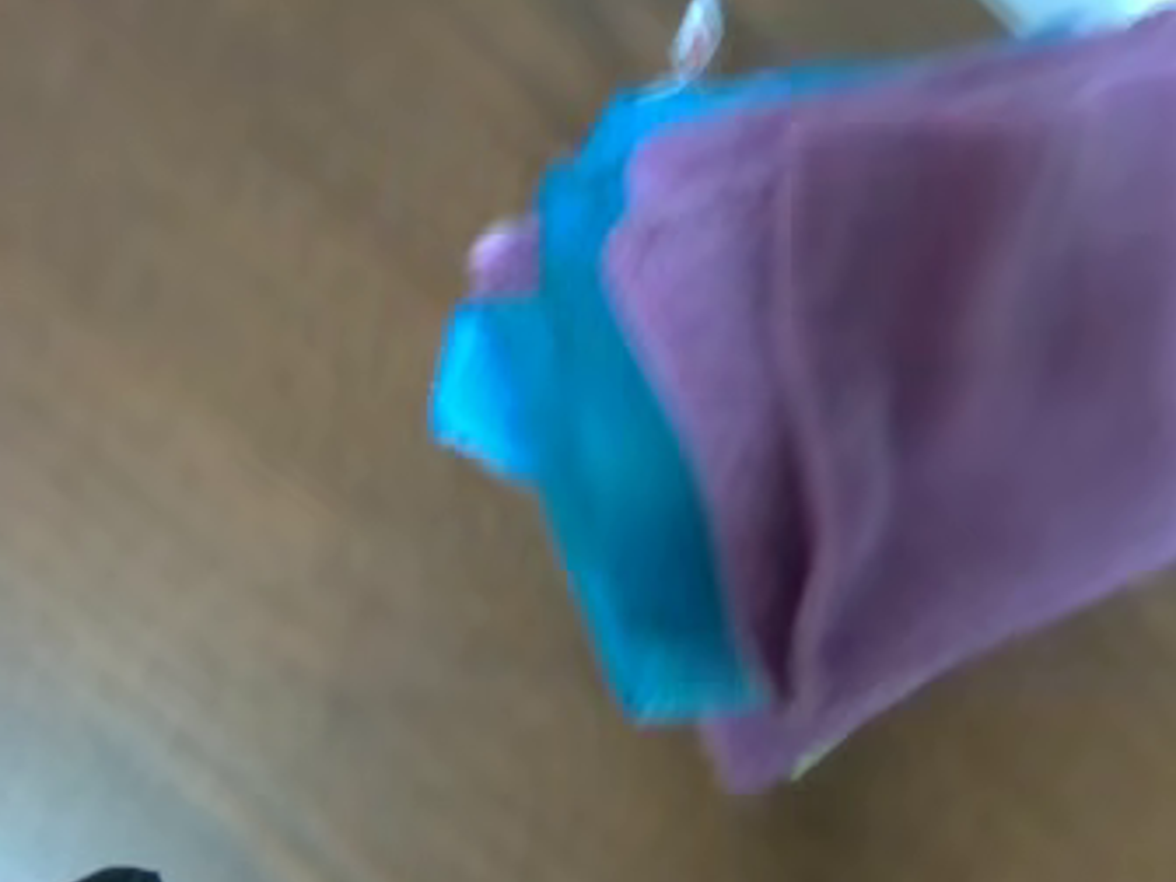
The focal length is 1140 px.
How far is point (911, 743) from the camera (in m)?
0.35
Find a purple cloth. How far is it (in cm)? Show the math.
Location: (995, 320)
Edge pixels: (912, 67), (1033, 625)
Span in the image = sqrt((1033 - 912)^2 + (625 - 67)^2) = 571 px
True span ≈ 11.7 cm
Distance from the camera = focal length * true span / span in the image = 1140 * 11.7 / 571 = 23.4 cm
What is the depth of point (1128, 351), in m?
0.24
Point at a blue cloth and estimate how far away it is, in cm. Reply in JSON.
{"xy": [610, 512], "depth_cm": 24.2}
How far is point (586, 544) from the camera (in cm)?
24.7
